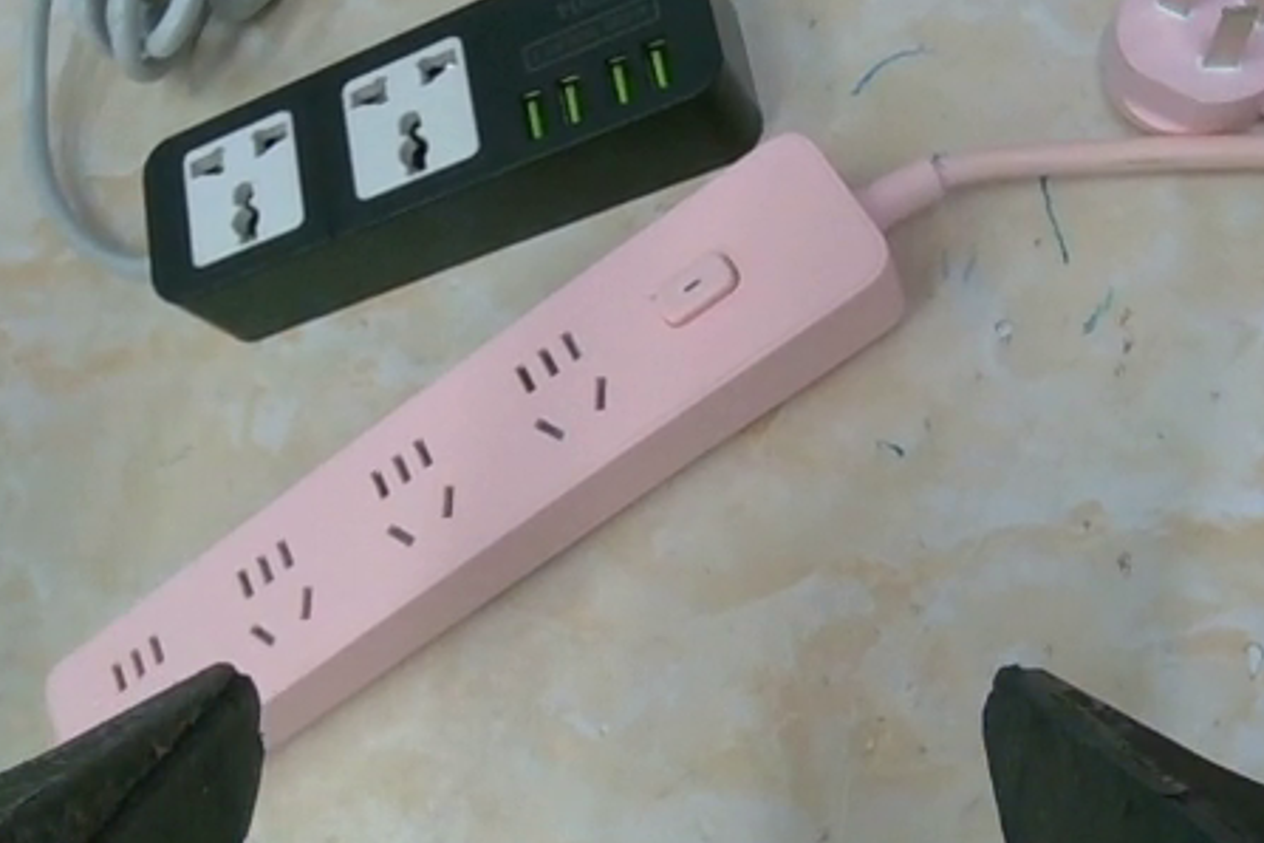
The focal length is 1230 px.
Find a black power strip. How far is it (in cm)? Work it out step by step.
Pixel: (558, 100)
Endpoints: (397, 39), (487, 249)
Span in the image = √((487 − 397)² + (249 − 39)²) = 228 px
True span ≈ 5.5 cm
Depth = focal length × true span ÷ span in the image = 1230 × 5.5 ÷ 228 = 29.7 cm
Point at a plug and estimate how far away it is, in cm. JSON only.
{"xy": [1206, 74], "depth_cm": 24.5}
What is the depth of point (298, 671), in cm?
27.8
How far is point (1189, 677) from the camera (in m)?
0.241
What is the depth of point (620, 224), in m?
0.305
